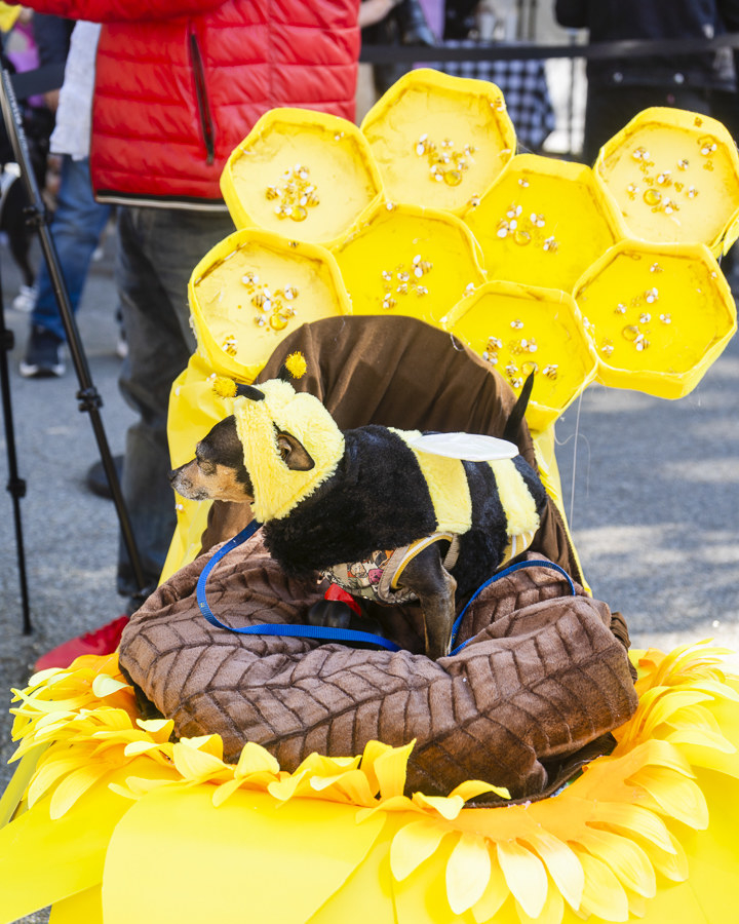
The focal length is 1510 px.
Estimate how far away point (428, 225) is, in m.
1.86
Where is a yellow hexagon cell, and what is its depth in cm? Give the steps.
Position in the image: (544, 222)
Edges: (472, 232), (616, 212)
Size in the image = √((616 - 472)² + (232 - 212)²) = 145 px
True size ≈ 17.9 cm
Depth = focal length × true size / size in the image = 1510 × 17.9 / 145 = 186.4 cm
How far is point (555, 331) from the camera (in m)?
1.83
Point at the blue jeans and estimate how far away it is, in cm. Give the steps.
Position in the image: (156, 363)
Edges: (134, 604), (165, 209)
Size in the image = √((165 - 134)² + (604 - 209)²) = 396 px
True size ≈ 61.2 cm
Depth = focal length × true size / size in the image = 1510 × 61.2 / 396 = 233.4 cm
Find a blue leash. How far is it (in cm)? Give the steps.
Position in the image: (327, 630)
Edges: (198, 603), (574, 593)
Size in the image = √((574 - 198)² + (603 - 593)²) = 376 px
True size ≈ 41.3 cm
Depth = focal length × true size / size in the image = 1510 × 41.3 / 376 = 165.9 cm
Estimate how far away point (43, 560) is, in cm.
285.9
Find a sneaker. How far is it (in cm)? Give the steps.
Position in the image: (85, 645)
Edges: (36, 667), (127, 621)
Size in the image = √((127 - 36)² + (667 - 621)²) = 102 px
True size ≈ 15.4 cm
Depth = focal length × true size / size in the image = 1510 × 15.4 / 102 = 228.0 cm
